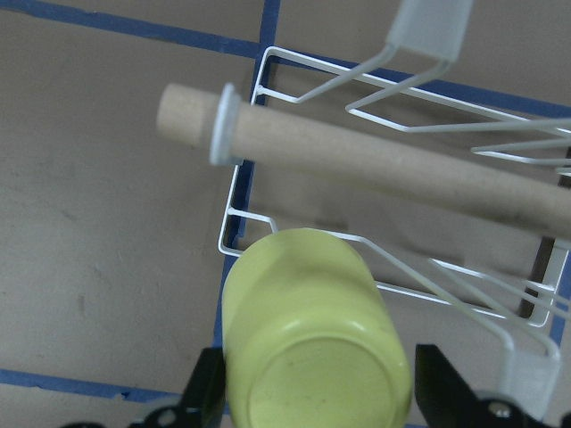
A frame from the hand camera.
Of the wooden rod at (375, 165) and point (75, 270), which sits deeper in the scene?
Point (75, 270)
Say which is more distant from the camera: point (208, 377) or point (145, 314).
Point (145, 314)
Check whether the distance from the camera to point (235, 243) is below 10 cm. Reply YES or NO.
NO
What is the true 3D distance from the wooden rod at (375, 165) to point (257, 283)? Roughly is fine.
About 7 cm
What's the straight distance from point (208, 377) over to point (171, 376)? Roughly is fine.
About 17 cm
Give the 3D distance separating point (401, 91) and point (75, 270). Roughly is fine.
About 24 cm
